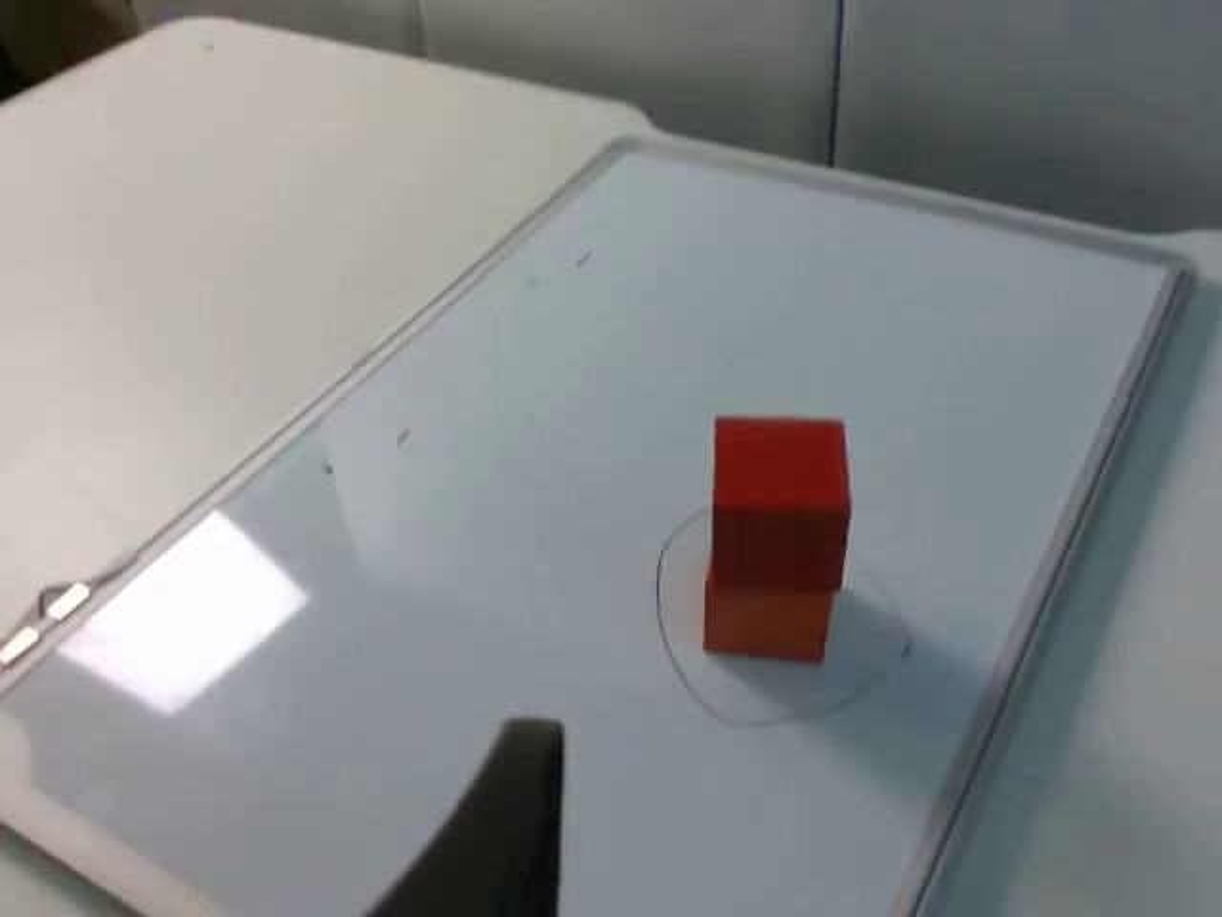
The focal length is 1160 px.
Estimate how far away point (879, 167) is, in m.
0.849
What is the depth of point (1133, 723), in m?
0.459
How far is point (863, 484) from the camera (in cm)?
55.9
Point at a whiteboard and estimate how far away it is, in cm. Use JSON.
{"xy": [464, 549], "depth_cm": 54.5}
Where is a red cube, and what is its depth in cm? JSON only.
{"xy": [783, 507], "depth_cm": 41.5}
